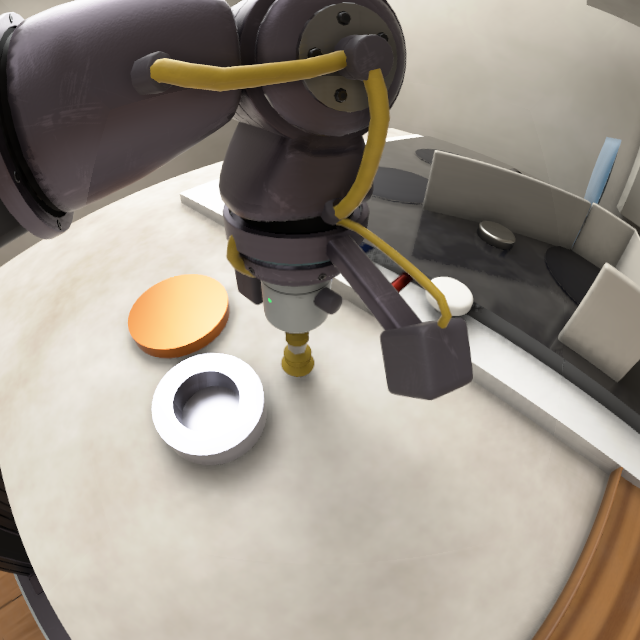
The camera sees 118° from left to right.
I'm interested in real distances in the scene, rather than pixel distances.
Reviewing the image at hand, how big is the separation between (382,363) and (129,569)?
24.2 cm

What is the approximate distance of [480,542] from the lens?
14.5 centimetres

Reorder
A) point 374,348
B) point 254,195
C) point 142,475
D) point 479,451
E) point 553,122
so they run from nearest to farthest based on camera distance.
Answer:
point 254,195
point 142,475
point 479,451
point 374,348
point 553,122

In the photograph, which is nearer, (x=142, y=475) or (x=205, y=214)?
(x=142, y=475)

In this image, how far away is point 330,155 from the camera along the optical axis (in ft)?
0.330

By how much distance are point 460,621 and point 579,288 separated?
0.361 m

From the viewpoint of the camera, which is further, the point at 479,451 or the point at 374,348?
the point at 374,348

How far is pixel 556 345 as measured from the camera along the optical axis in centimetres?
22.0

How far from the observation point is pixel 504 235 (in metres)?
0.326

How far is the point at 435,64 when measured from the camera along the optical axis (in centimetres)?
81.9

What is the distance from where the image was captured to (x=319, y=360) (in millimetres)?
247

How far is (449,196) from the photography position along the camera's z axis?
0.359 meters

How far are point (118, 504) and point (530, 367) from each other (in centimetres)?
33.5

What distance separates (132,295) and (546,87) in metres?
1.229

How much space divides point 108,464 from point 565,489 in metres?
0.343

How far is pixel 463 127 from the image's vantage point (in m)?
0.910

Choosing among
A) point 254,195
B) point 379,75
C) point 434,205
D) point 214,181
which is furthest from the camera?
point 214,181

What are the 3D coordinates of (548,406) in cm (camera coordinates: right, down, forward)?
(18.4, 7.0, 19.6)

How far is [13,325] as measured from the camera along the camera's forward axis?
251 millimetres

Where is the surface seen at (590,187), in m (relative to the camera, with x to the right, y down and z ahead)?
(0.707, -0.347, 0.540)

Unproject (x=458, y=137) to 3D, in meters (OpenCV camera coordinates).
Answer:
(0.521, -0.686, 0.948)

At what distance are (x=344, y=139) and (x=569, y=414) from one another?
0.259m

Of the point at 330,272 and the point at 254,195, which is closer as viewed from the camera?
the point at 254,195
